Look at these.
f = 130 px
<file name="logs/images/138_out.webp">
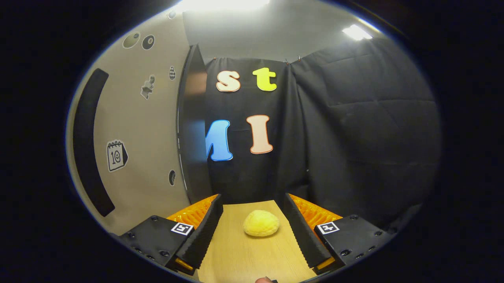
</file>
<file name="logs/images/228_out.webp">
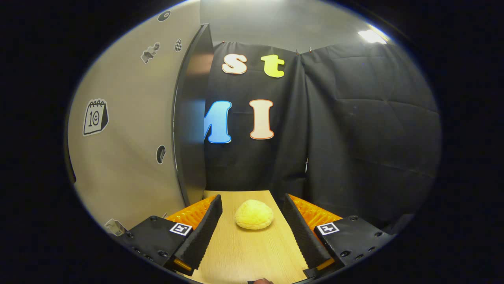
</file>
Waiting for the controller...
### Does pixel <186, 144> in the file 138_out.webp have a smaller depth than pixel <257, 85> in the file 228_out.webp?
yep

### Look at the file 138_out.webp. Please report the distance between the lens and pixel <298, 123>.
about 0.885 meters

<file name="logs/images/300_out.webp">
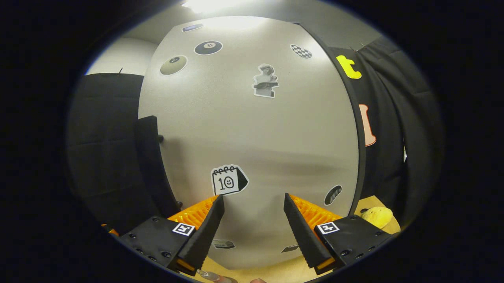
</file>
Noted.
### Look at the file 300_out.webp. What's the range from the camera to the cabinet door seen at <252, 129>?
about 0.147 meters

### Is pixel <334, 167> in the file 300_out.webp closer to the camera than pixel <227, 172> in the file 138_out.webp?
yep

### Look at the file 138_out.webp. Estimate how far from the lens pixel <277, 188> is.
about 0.883 meters

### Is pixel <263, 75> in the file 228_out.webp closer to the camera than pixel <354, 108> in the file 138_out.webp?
nope

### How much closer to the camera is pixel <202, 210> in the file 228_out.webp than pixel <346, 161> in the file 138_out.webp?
0.534 meters

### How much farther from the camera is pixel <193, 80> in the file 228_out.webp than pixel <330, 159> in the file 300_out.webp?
0.181 meters

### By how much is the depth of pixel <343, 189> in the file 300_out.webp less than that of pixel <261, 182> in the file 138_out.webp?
0.685 meters

